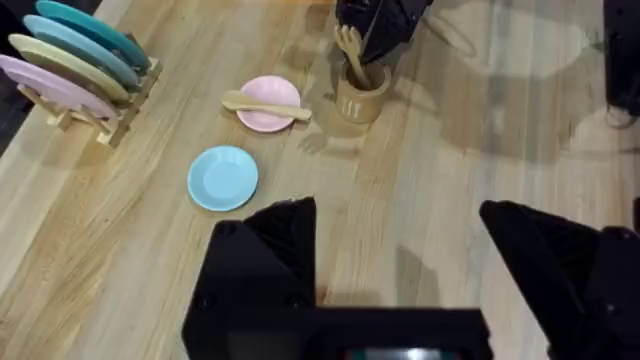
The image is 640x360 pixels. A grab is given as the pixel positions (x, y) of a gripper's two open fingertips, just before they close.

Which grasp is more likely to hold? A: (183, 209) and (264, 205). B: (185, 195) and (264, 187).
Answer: B

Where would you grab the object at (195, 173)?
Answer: [[188, 199], [259, 160]]

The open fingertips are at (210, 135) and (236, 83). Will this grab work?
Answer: No

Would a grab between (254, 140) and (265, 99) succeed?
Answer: Yes

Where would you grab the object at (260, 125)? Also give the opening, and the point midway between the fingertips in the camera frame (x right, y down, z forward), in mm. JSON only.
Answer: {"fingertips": [[255, 140], [271, 101]], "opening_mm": 57, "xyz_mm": [-65, -77, 444]}

